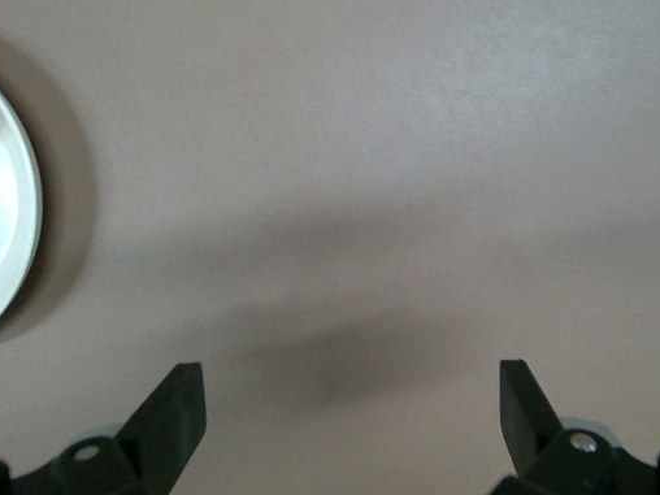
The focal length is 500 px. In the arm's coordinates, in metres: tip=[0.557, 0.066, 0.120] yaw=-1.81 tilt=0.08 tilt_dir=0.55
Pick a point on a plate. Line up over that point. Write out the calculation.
Plate: at (3, 176)
Going straight down, the gripper lands at: (377, 277)
Gap right in the image ≈ -0.203 m
Gap up in the image ≈ 0.062 m
Image right, in the arm's axes = (cos(yaw), sin(yaw)) = (cos(-1.81), sin(-1.81)) = (-0.237, -0.972)
Image up, in the arm's axes = (-sin(yaw), cos(yaw)) = (0.972, -0.237)
Move = gap right × image right + gap up × image up = -0.203 × (-0.237, -0.972) + 0.062 × (0.972, -0.237) = (0.108, 0.183) m
New position = tip + move = (0.557, 0.066) + (0.108, 0.183) = (0.665, 0.249) m
Length of the move = √(0.108² + 0.183²) = 0.212 m
Lined up before moving (within 0.02 m)? 0.212 ≥ 0.02, so no
